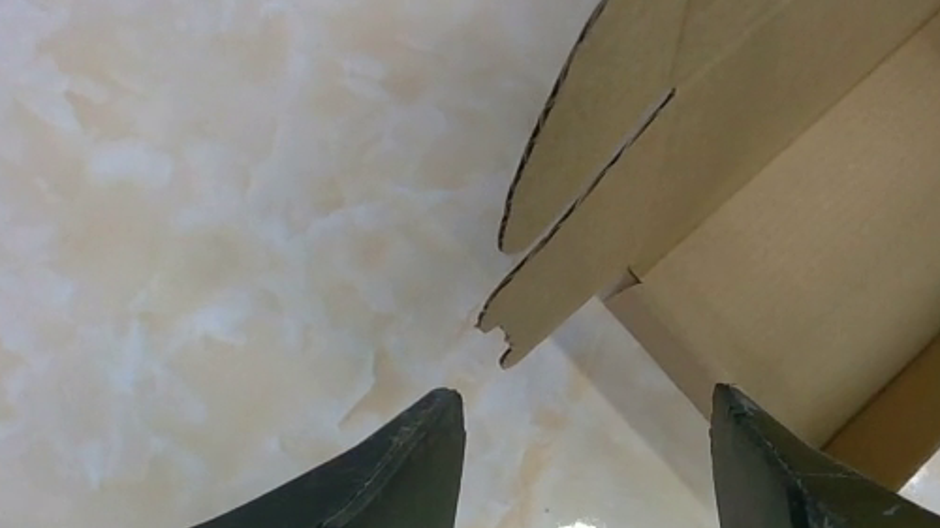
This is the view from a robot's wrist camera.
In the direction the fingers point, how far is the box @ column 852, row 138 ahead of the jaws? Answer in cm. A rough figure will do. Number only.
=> 14
